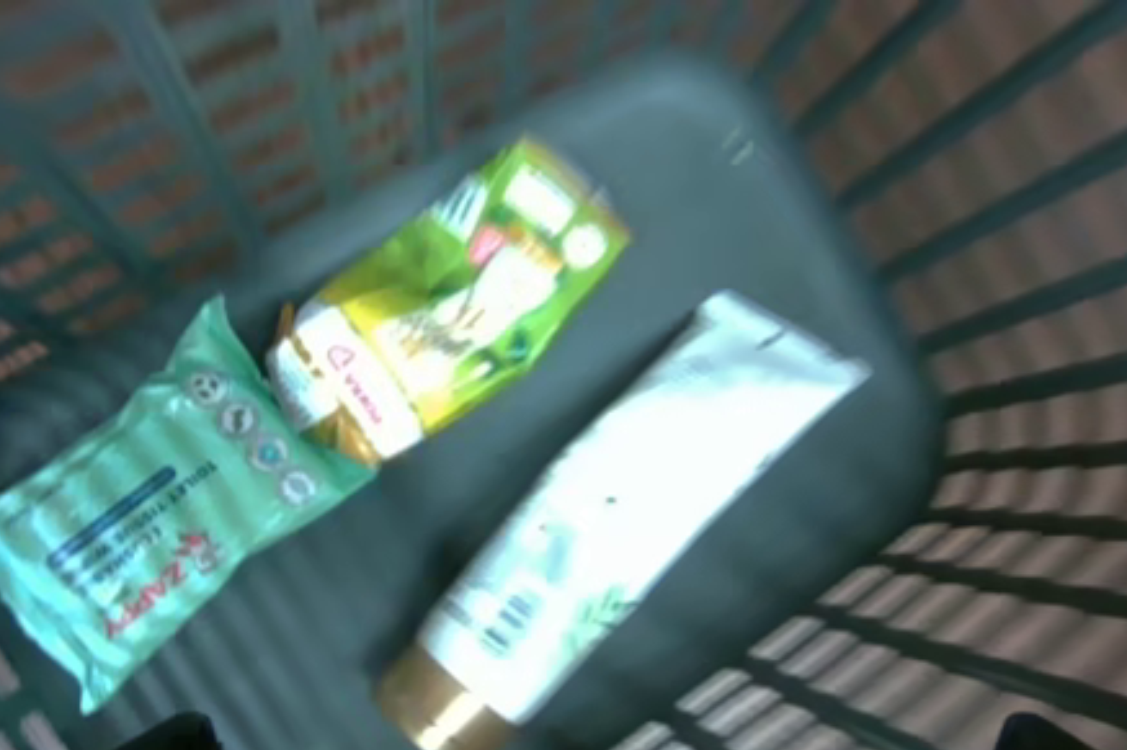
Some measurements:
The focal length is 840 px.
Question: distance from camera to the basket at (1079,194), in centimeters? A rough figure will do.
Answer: Maybe 27 centimeters.

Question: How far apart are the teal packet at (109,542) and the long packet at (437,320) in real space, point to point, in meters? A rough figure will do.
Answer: They're about 0.13 meters apart.

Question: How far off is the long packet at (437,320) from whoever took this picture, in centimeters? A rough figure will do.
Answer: Looks like 30 centimeters.

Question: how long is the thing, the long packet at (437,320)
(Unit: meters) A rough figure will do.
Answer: I make the long packet at (437,320) about 0.14 meters.

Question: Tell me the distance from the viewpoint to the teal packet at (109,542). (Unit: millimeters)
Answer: About 279 millimeters.

